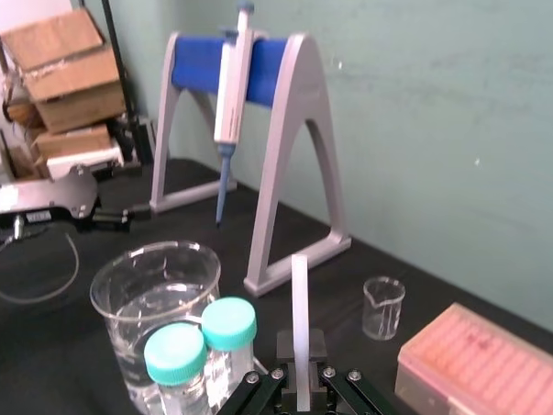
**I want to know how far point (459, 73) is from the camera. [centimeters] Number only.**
58.7

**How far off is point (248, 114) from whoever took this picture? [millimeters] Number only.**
1067

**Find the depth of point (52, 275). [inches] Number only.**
18.5

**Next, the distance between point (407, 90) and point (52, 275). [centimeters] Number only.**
64.8

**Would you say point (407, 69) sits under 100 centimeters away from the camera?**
yes

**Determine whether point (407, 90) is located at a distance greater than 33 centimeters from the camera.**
yes

